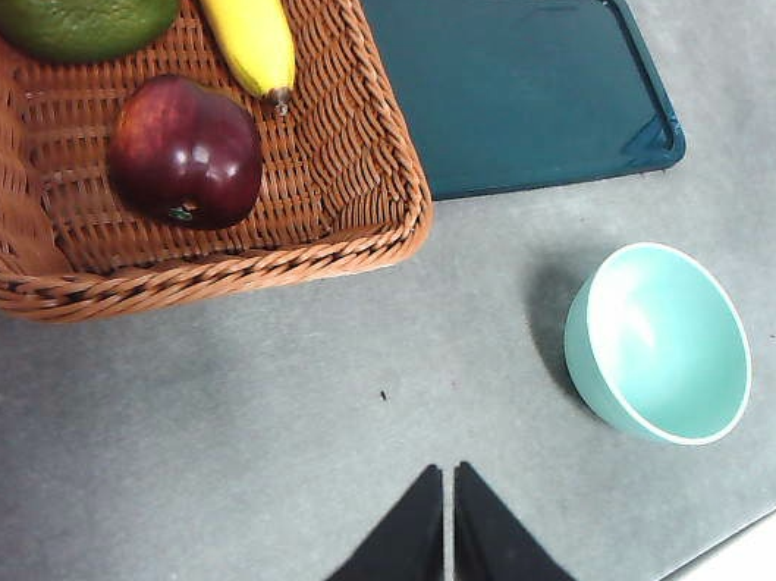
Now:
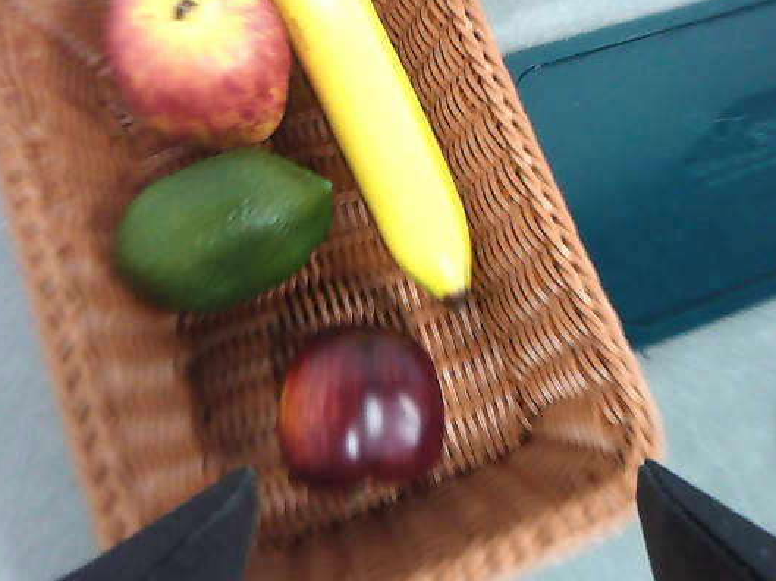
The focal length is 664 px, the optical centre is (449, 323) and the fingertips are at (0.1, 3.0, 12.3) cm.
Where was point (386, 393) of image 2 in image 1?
[215, 129]
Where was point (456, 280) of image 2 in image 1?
[280, 78]
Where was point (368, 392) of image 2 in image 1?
[201, 121]
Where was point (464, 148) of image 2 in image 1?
[297, 1]
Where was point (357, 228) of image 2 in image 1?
[195, 49]
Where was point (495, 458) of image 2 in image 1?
[297, 242]
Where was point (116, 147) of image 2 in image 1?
out of view
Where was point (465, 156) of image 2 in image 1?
[298, 7]
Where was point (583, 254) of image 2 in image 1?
[385, 78]
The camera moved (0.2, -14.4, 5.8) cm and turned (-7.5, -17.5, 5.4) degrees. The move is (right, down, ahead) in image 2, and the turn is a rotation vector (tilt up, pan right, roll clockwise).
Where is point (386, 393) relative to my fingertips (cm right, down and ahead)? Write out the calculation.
Match in image 1: (215, 129)
Lens distortion: small
With the camera's turn undone = (215, 129) rotated by (7.5, 17.5, -5.4) degrees = (401, 59)
Shift in y = 59 - 393 = -334 px
Pixels from centre = 59 - 323 = -264 px
Depth = (focal length · move down - pixels from centre · move ahead) / shift = (664 · (-14.4) - (-264) · 5.8) / (-334) = (-9561.6 - (-1531.2)) / (-334) = -8030.4 / (-334) = 24.0 cm
Right of the camera = (x - centre x) · depth / focal length = (386 - 449) · 24.0 / 664 = -2.3 cm
Down from the camera = (y - centre y) · depth / focal length = (393 - 323) · 24.0 / 664 = 2.5 cm
Offset = (right, down, depth) - fingertips = (-2.3, 2.5, 24.0) - (0.1, 3.0, 12.3) = (-2.4, -0.5, 11.7) cm
Is that point where the fingertips would close? no
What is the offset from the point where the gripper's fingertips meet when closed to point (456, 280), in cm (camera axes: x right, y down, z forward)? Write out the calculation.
Match in image 1: (280, 78)
Lens distortion: small
With the camera's turn undone = (280, 78) rotated by (7.5, 17.5, -5.4) degrees = (456, -8)
Shift in y = -8 - 280 = -288 px
Pixels from centre = -8 - 323 = -331 px
Depth = (focal length · move down - pixels from centre · move ahead) / shift = (664 · (-14.4) - (-331) · 5.8) / (-288) = (-9561.6 - (-1919.8)) / (-288) = -7641.8 / (-288) = 26.5 cm
Right of the camera = (x - centre x) · depth / focal length = (456 - 449) · 26.5 / 664 = 0.3 cm
Down from the camera = (y - centre y) · depth / focal length = (280 - 323) · 26.5 / 664 = -1.7 cm
Offset = (right, down, depth) - fingertips = (0.3, -1.7, 26.5) - (0.1, 3.0, 12.3) = (0.2, -4.7, 14.2) cm
Is that point where the fingertips would close? no
